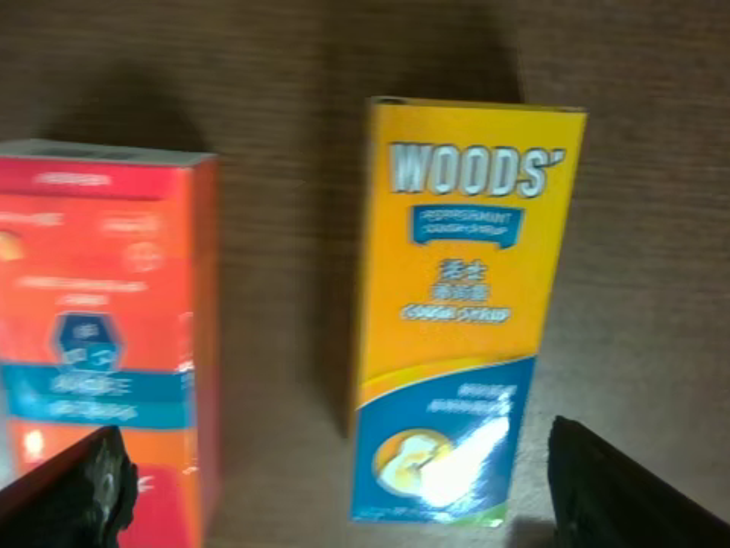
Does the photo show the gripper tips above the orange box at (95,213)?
No.
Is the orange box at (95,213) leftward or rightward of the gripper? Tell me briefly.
Left for the orange box at (95,213).
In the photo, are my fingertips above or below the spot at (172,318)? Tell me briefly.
In the photo, the fingertips are below the spot at (172,318).
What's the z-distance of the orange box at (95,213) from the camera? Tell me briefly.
Maybe 5.7 in.
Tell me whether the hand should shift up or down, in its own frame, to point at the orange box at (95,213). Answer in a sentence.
It's up.
